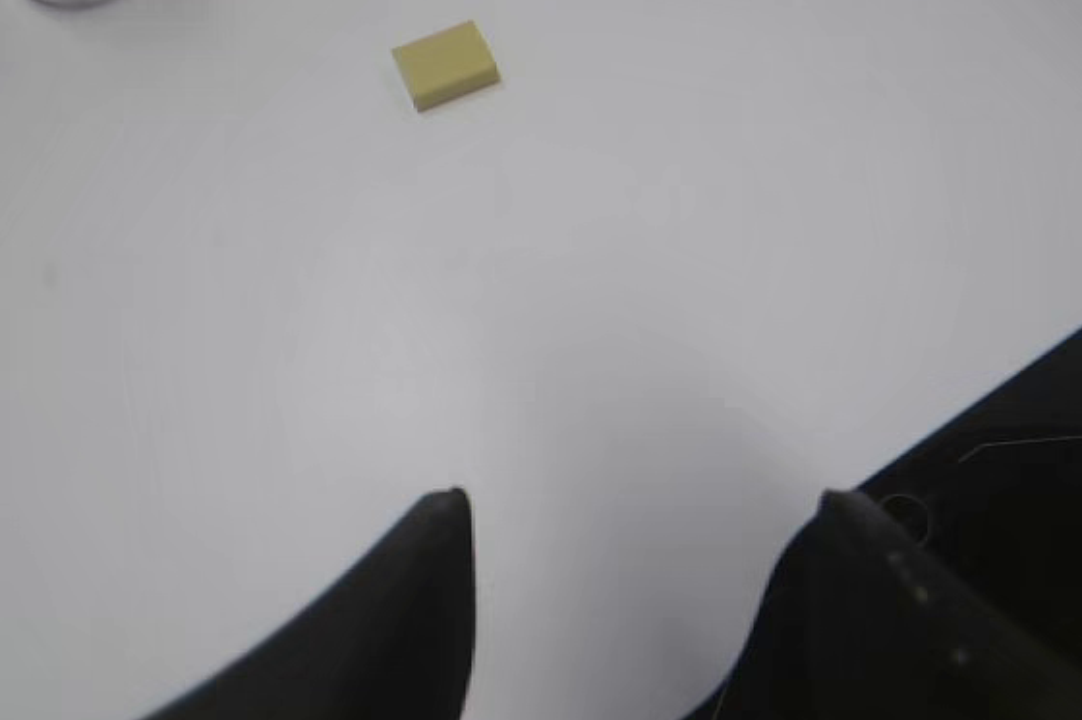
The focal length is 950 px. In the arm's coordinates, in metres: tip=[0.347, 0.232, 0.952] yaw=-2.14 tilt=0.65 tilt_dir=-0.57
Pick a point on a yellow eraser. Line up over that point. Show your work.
Yellow eraser: at (449, 64)
Going straight down, the gripper lands at: (628, 573)
Error right in the picture: about -0.064 m
Error up in the picture: about 0.173 m
Picture right, in the arm's axes = (cos(yaw), sin(yaw)) = (cos(-2.14), sin(-2.14)) = (-0.539, -0.842)
Picture up, in the arm's axes = (-sin(yaw), cos(yaw)) = (0.842, -0.539)
Move = error right * picture right + error up * picture up = -0.064 * (-0.539, -0.842) + 0.173 * (0.842, -0.539) = (0.180, -0.039) m
New position = tip + move = (0.347, 0.232) + (0.180, -0.039) = (0.527, 0.193) m
Distance to move = sqrt(0.180^2 + (-0.039)^2) = 0.184 m
Lined up before the move (within 0.02 m)? 0.184 >= 0.02, so no
